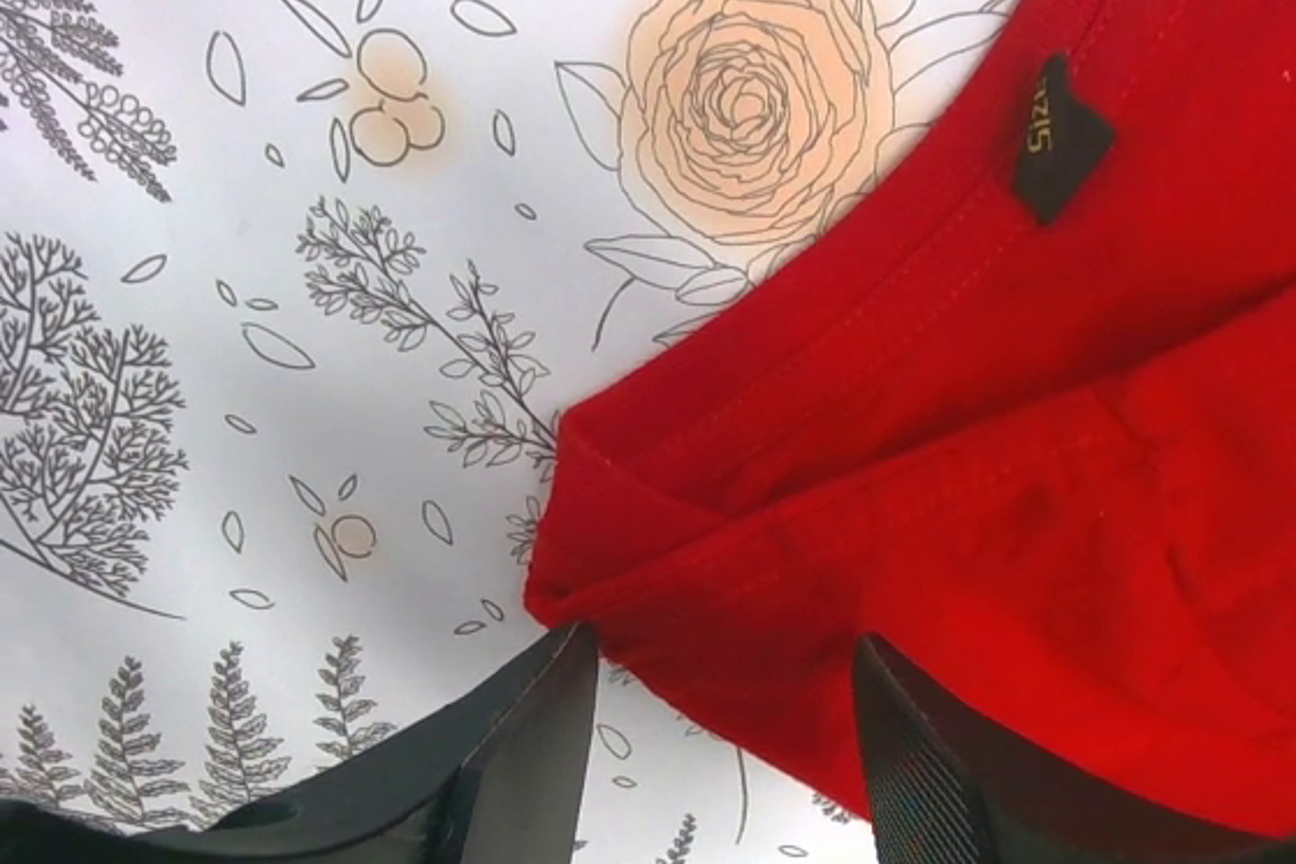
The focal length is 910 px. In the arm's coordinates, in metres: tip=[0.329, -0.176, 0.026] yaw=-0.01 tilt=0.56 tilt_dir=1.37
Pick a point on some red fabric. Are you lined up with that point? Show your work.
Red fabric: pixel (1137, 459)
Spot straight below the gripper: (711, 636)
Gap right in the picture: about 0.069 m
Gap up in the picture: about 0.032 m
Picture right, in the arm's axes = (cos(yaw), sin(yaw)) = (cos(-0.01), sin(-0.01)) = (1.000, -0.010)
Picture up, in the arm's axes = (-sin(yaw), cos(yaw)) = (0.010, 1.000)
Move = gap right * picture right + gap up * picture up = 0.069 * (1.000, -0.010) + 0.032 * (0.010, 1.000) = (0.069, 0.031) m
New position = tip + move = (0.329, -0.176) + (0.069, 0.031) = (0.398, -0.145) m
Length of the move = sqrt(0.069^2 + 0.031^2) = 0.076 m
Lined up (within 0.02 m)? 0.076 >= 0.02, so no
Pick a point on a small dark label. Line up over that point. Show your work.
Small dark label: pixel (1069, 135)
Spot straight below the gripper: (711, 636)
Gap right in the picture: about 0.051 m
Gap up in the picture: about 0.080 m
Picture right, in the arm's axes = (cos(yaw), sin(yaw)) = (cos(-0.01), sin(-0.01)) = (1.000, -0.010)
Picture up, in the arm's axes = (-sin(yaw), cos(yaw)) = (0.010, 1.000)
Move = gap right * picture right + gap up * picture up = 0.051 * (1.000, -0.010) + 0.080 * (0.010, 1.000) = (0.052, 0.079) m
New position = tip + move = (0.329, -0.176) + (0.052, 0.079) = (0.381, -0.097) m
Length of the move = sqrt(0.052^2 + 0.079^2) = 0.095 m
Lined up before the move (within 0.02 m)? 0.095 >= 0.02, so no
